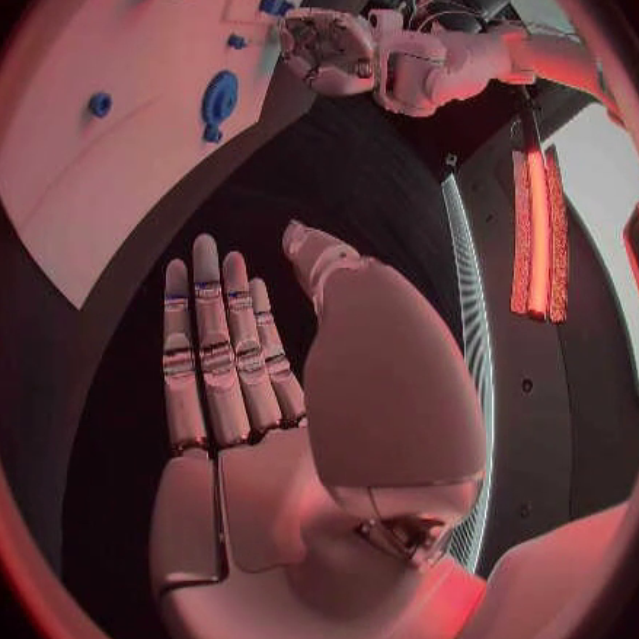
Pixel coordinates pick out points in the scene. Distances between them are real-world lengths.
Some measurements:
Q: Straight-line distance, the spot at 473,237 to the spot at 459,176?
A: 116 cm
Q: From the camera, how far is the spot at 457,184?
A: 210 cm
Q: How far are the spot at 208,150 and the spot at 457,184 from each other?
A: 313 cm
